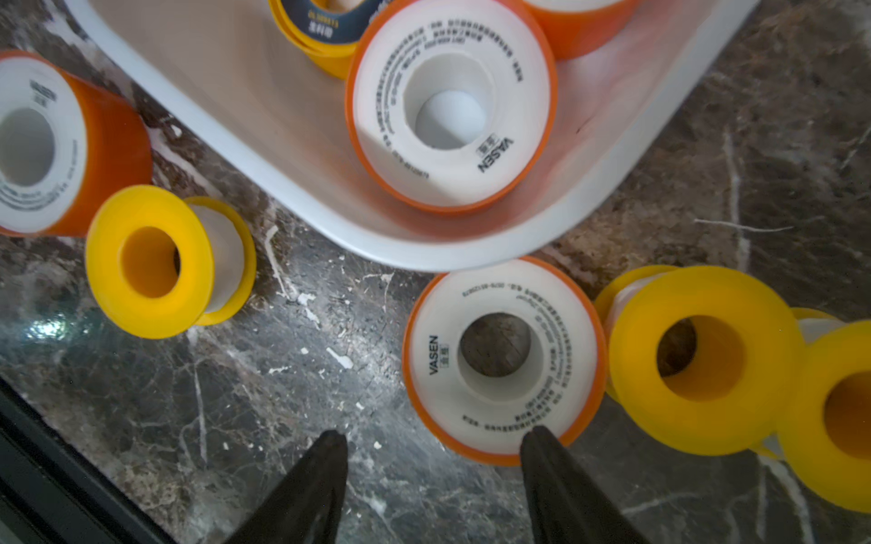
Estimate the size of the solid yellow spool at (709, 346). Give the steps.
Actual size ≈ 5.7 cm
Edges: (662, 441), (746, 275)
Size in pixels = sqrt((746 - 662)^2 + (441 - 275)^2) = 186 px
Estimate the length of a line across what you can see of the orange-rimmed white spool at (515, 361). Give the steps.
Actual size ≈ 7.2 cm
Edges: (406, 385), (605, 343)
Size in pixels = sqrt((605 - 406)^2 + (385 - 343)^2) = 203 px
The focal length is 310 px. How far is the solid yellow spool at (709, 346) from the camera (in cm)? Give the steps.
Distance = focal length * actual size / size in pixels = 310 * 5.7 / 186 = 9.5 cm
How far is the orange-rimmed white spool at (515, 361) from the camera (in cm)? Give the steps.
Distance = focal length * actual size / size in pixels = 310 * 7.2 / 203 = 11.0 cm
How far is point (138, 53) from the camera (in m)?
0.074
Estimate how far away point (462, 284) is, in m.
0.110
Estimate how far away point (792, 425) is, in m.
0.098
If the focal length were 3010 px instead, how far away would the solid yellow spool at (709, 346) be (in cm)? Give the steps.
Distance = focal length * actual size / size in pixels = 3010 * 5.7 / 186 = 92.2 cm
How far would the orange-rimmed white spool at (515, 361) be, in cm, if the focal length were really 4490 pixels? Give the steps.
Distance = focal length * actual size / size in pixels = 4490 * 7.2 / 203 = 159.3 cm
